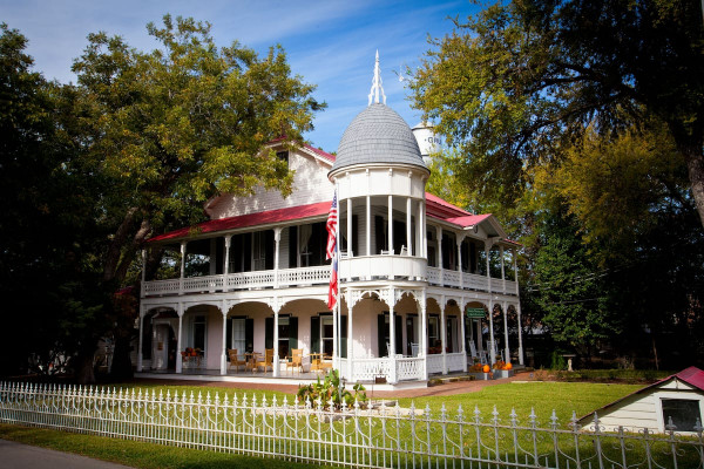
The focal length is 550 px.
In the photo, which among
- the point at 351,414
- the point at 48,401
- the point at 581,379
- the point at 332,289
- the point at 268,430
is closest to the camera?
the point at 351,414

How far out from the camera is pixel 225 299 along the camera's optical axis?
25.1 metres

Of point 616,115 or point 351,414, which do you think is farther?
point 616,115

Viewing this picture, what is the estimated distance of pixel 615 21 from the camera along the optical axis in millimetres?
13648

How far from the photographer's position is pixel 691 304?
29188 mm

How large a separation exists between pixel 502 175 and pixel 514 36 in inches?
184

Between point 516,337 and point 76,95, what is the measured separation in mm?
30587

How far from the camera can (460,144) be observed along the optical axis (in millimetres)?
17219

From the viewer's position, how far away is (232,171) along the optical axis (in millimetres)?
23328

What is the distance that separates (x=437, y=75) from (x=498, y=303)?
54.8 ft

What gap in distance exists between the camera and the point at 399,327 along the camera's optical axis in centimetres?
2455

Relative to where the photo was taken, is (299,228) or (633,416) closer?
(633,416)

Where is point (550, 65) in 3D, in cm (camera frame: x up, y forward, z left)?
(484, 1575, -567)

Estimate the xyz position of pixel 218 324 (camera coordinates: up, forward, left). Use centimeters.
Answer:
(-454, 2794, 674)

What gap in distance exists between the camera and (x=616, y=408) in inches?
392

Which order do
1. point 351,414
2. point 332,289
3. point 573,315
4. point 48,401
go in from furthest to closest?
point 573,315 → point 332,289 → point 48,401 → point 351,414

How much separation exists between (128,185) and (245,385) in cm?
960

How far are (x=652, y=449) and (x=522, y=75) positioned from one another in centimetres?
956

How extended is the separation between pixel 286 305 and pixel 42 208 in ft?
37.1

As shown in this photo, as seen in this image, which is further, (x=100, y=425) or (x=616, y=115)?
(x=616, y=115)

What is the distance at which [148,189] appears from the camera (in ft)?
82.4

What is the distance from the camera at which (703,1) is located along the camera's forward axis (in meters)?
6.16

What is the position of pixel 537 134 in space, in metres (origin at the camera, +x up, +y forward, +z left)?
(3.22, 17.73, -5.98)
